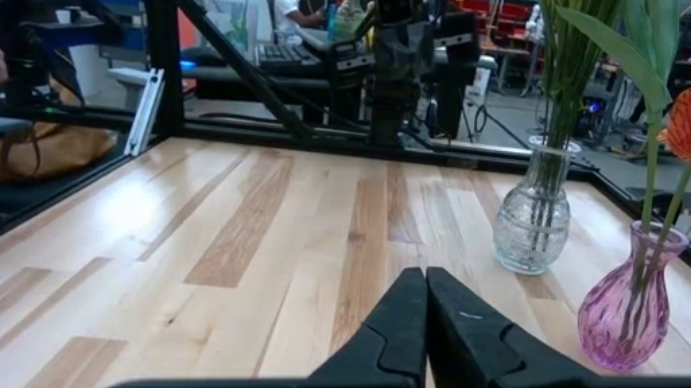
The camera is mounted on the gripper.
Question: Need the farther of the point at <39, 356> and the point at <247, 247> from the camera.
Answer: point at <247, 247>

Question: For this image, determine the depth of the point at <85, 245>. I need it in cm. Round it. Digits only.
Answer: 44

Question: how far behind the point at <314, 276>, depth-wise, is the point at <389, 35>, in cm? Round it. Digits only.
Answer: 13

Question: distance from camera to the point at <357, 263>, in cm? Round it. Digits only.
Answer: 44

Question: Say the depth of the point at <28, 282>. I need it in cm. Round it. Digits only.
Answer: 38

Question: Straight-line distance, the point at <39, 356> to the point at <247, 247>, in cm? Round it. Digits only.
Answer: 19

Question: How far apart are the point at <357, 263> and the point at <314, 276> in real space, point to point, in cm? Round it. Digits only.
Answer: 5

